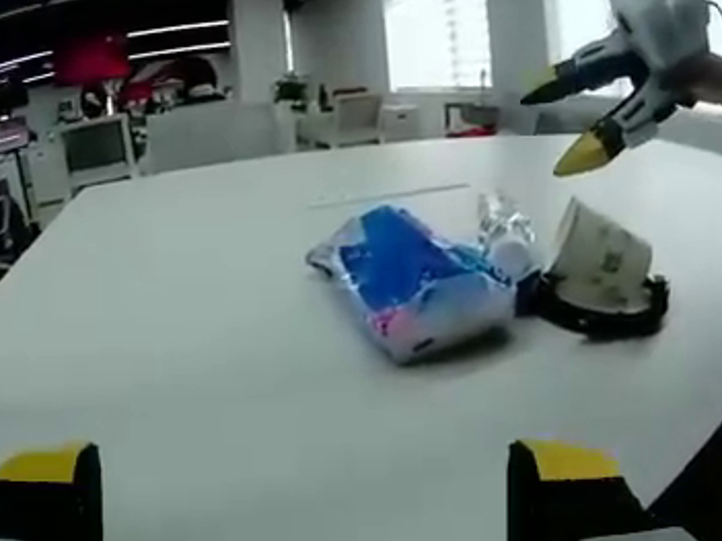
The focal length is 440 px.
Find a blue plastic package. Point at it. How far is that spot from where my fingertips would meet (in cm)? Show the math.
Where the fingertips would meet: at (306, 413), depth ≈ 12.4 cm
Blue plastic package: at (426, 295), depth ≈ 26.4 cm
Ahead = object depth - fingertip depth = 26.4 - 12.4 = 14.0 cm
Right of the fingertips ≈ 7.2 cm
Down from the fingertips ≈ -1.9 cm
Total distance = √(ahead² + right² + down²) = √(14.0² + 7.2² + (-1.9)²) = 15.9 cm
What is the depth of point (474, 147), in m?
1.14
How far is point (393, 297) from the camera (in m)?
0.29
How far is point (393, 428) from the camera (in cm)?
21.9
